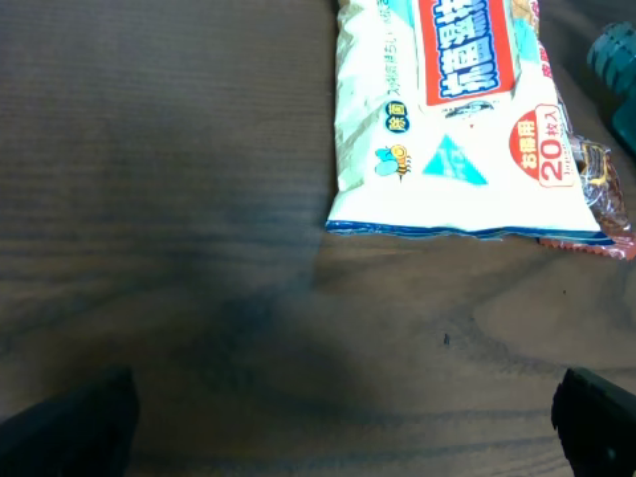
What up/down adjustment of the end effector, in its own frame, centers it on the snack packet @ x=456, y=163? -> 1.8 centimeters up
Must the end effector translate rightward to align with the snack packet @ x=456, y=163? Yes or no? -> yes
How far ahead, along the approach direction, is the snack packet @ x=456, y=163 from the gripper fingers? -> 11.7 centimeters
